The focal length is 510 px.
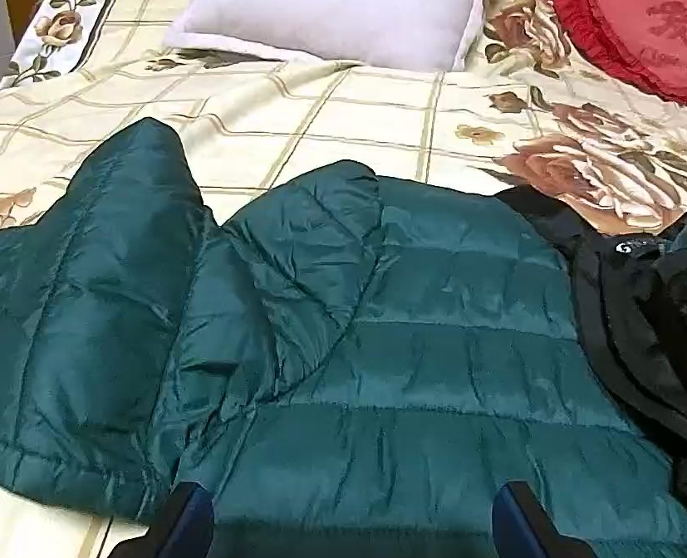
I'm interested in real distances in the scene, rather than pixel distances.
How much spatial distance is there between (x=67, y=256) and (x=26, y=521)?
0.115 metres

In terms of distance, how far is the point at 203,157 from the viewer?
40.1cm

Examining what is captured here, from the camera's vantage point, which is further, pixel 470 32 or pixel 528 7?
pixel 528 7

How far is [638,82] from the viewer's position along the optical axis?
0.801m

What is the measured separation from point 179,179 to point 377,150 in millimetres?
230

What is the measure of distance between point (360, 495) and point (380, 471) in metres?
0.012

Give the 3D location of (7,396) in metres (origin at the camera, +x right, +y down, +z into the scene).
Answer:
(-0.115, 0.036, 0.144)

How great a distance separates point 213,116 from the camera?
1.412 ft

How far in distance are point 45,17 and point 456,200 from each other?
785 mm

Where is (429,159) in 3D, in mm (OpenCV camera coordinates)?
(69, -98, 406)

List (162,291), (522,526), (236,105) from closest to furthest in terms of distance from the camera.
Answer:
(522,526), (162,291), (236,105)

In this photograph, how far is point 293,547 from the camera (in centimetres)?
14.6

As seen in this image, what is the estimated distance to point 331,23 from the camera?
0.607 metres

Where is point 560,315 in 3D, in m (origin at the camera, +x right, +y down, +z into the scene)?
(0.105, 0.015, 0.233)

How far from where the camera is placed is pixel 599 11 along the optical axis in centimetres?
79.3

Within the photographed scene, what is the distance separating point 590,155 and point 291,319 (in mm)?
367

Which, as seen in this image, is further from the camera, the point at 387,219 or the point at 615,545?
the point at 387,219

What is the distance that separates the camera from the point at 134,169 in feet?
0.684

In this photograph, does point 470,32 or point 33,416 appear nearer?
point 33,416

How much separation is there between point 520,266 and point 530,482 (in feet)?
0.417

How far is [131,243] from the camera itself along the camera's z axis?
18.5 centimetres

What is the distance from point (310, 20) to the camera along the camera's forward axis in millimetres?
607

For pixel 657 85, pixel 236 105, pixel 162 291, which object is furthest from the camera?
pixel 657 85
